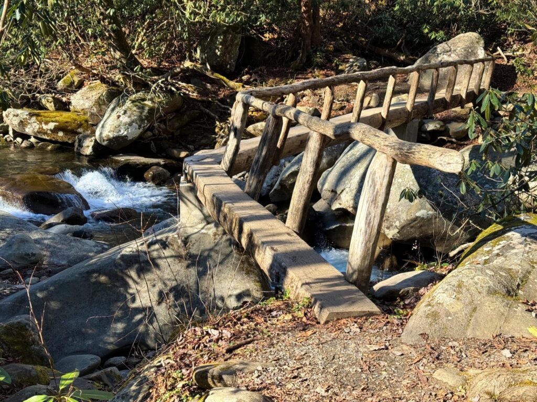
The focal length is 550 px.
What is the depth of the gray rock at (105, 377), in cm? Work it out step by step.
Edge pixels: (84, 378), (117, 368)
True span ~ 28.8 cm
Span in the image = sqrt((117 - 84)**2 + (378 - 368)**2) = 34 px
Depth = focal length * true span / span in the image = 550 * 28.8 / 34 = 465.9 cm
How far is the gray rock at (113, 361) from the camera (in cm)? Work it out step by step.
Edge pixels: (104, 362), (126, 362)
True span ~ 22.1 cm
Span in the image = 126 - 104 = 22 px
Depth = focal length * true span / span in the image = 550 * 22.1 / 22 = 552.5 cm
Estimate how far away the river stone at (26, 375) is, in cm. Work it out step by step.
Edge pixels: (1, 367), (51, 372)
True span ~ 36.6 cm
Span in the image = sqrt((51 - 1)**2 + (372 - 367)**2) = 50 px
Depth = focal length * true span / span in the image = 550 * 36.6 / 50 = 402.6 cm
